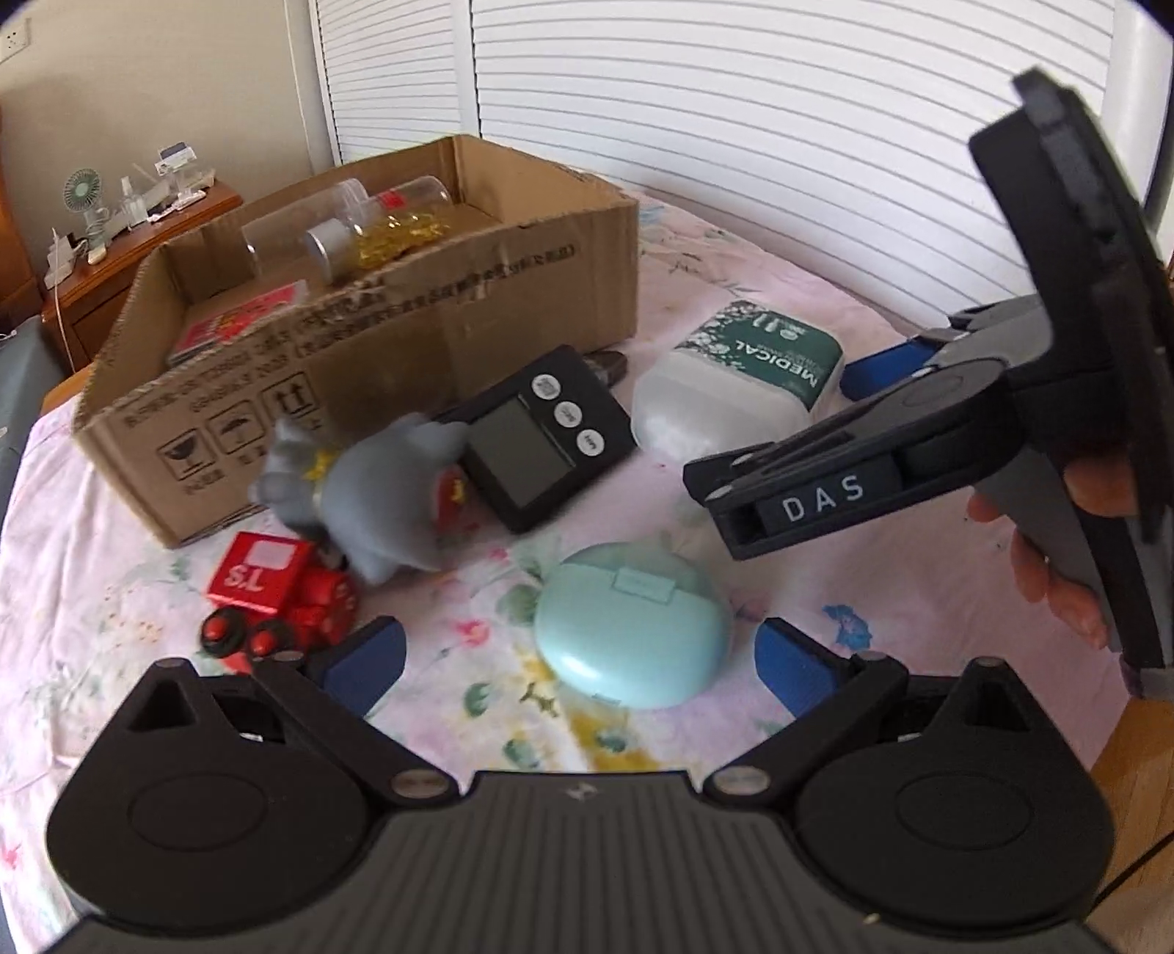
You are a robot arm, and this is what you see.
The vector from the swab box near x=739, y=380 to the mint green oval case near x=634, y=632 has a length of 0.10 metres.
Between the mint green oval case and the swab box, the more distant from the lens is the swab box.
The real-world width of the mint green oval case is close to 0.06 metres.
